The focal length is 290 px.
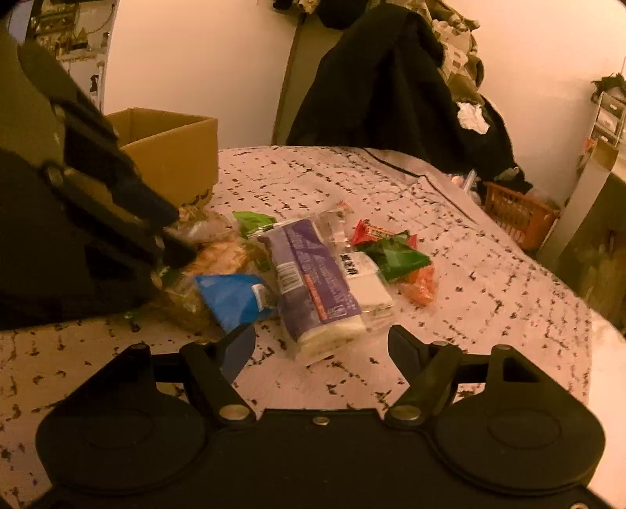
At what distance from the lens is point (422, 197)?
17.33 inches

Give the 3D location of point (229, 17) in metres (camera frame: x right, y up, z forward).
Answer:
(-0.424, 1.118, 0.961)

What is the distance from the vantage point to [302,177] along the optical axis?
0.406 meters

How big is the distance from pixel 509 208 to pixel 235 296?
0.456 metres

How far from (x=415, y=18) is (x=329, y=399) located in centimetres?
60.2

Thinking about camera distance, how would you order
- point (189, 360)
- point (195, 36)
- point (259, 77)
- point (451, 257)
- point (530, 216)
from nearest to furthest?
point (189, 360), point (451, 257), point (530, 216), point (195, 36), point (259, 77)

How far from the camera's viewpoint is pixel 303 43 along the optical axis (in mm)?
1205

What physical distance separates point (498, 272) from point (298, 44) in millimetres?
1510

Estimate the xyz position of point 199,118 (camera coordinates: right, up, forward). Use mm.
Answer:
(-129, 149, 266)

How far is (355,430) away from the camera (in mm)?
52

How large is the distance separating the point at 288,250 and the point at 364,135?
431mm

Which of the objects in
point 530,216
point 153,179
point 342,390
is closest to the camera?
point 342,390

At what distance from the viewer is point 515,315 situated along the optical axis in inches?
9.53

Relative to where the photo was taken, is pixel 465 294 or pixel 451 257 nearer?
pixel 465 294

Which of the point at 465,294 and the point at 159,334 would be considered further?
the point at 465,294

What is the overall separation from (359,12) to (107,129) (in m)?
1.286

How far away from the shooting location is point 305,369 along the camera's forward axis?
16.4cm

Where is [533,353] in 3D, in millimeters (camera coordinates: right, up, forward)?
(188, -84, 197)

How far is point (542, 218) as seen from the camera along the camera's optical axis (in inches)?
14.84

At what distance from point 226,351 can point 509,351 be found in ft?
0.313

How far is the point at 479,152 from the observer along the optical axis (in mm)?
547

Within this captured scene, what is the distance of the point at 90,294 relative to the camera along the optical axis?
5.6 cm

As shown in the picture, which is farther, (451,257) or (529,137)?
(529,137)
